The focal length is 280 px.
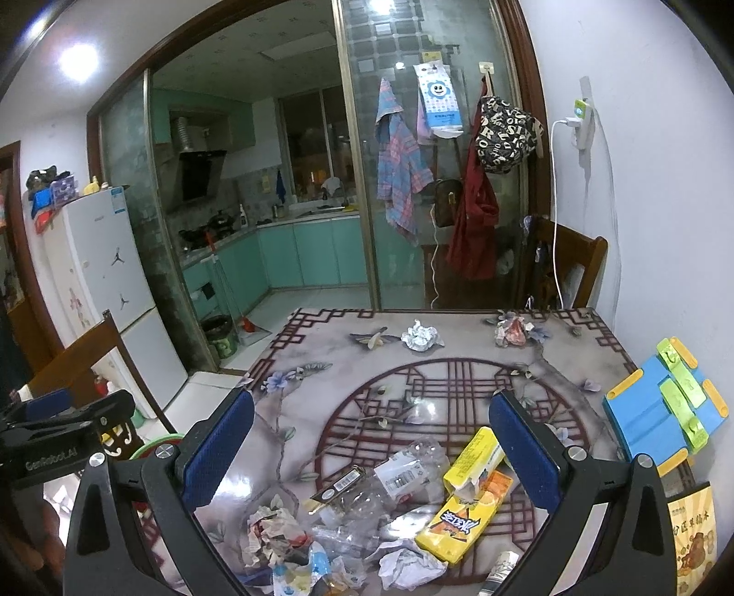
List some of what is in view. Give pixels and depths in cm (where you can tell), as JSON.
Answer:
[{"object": "yellow juice carton", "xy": [463, 518], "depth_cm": 24.0}, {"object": "yellow box", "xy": [474, 455], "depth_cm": 30.2}, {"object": "white tissue", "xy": [408, 566]}, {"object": "crumpled paper wad", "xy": [275, 537], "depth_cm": 20.3}, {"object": "clear plastic bottle", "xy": [403, 472]}, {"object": "patterned table", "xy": [458, 366], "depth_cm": 53.4}]

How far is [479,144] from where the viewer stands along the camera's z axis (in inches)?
30.29

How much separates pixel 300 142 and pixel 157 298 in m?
2.31

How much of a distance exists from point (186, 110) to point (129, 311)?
73.54 inches

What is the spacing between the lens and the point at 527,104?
737mm

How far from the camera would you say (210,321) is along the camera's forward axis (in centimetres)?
197.1

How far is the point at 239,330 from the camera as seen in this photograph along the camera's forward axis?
2141 millimetres

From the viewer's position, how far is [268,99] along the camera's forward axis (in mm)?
2504

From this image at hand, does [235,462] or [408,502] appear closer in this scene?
[408,502]

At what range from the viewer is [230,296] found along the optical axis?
223.7 cm

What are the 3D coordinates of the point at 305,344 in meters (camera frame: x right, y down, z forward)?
(-0.149, 0.083, 0.666)

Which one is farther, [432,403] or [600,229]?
[600,229]

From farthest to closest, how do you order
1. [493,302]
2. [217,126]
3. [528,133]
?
1. [217,126]
2. [493,302]
3. [528,133]

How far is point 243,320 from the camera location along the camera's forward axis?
2164 mm

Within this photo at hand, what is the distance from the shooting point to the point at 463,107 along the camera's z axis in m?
0.84

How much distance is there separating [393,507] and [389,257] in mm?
1068

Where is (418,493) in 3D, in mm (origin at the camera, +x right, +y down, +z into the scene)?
(66, 242, 313)

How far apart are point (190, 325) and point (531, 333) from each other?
1.94 m
